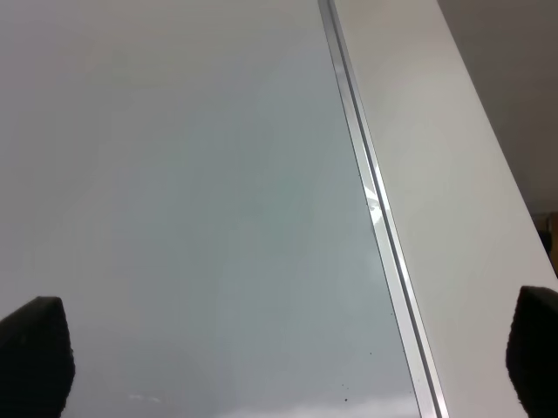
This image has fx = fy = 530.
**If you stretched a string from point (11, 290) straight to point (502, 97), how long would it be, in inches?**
30.2 inches

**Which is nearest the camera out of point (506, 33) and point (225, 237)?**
point (225, 237)

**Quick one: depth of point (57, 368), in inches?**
4.4 inches

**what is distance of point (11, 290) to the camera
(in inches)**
15.3 inches

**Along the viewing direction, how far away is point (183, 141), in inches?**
19.0 inches

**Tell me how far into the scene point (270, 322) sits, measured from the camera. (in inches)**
14.9 inches

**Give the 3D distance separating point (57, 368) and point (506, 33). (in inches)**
31.0 inches

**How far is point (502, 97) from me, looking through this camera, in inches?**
34.0 inches

